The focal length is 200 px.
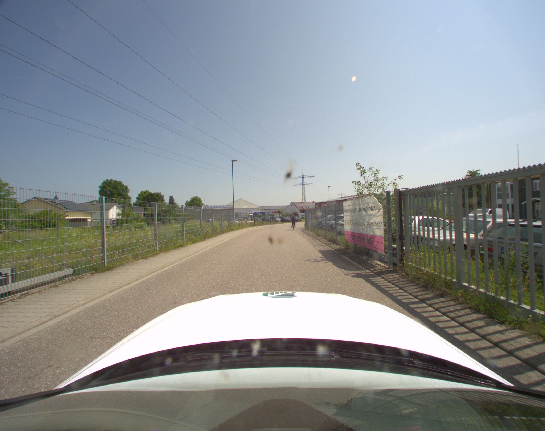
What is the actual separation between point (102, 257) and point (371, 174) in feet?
29.8

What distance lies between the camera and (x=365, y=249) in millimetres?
7251

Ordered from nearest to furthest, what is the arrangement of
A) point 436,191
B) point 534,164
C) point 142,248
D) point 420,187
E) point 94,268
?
point 534,164, point 436,191, point 420,187, point 94,268, point 142,248

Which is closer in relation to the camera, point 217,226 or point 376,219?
point 376,219

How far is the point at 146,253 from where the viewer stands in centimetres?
751

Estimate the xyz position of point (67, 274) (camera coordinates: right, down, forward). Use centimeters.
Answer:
(-514, 145, 501)

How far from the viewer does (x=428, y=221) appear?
4.53 meters

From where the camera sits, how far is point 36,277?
4.29 metres

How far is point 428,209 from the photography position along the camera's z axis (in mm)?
4496

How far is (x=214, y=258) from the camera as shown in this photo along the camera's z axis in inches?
288

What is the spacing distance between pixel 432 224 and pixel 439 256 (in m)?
0.70

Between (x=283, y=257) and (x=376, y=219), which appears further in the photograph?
(x=283, y=257)

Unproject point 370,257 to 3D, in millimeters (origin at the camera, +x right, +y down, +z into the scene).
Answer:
(3153, 1427, 6851)

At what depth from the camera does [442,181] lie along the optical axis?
3.97m

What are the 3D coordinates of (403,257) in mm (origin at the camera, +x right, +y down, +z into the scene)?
(2984, 987, 4773)

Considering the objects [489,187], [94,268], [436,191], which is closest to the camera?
[489,187]

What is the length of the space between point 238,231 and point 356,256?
45.4ft

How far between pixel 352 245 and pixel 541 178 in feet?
19.2

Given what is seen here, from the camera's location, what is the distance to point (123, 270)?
5.74 meters

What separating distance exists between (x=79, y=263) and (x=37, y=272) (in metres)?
0.73

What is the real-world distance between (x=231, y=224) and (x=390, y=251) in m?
16.9

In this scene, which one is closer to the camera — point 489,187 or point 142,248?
point 489,187

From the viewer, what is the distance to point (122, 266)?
6103mm
